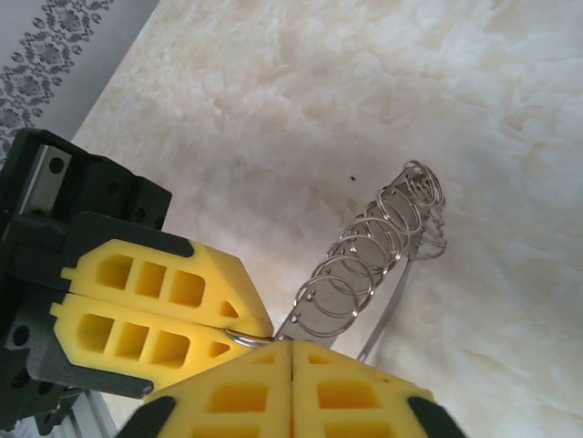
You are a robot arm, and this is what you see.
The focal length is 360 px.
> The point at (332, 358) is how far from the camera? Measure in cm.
7.9 cm
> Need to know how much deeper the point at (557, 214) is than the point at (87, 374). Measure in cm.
8.8 cm
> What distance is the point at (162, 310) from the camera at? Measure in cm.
11.3 cm
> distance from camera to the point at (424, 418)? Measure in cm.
5.8 cm
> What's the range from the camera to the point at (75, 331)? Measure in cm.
11.0 cm
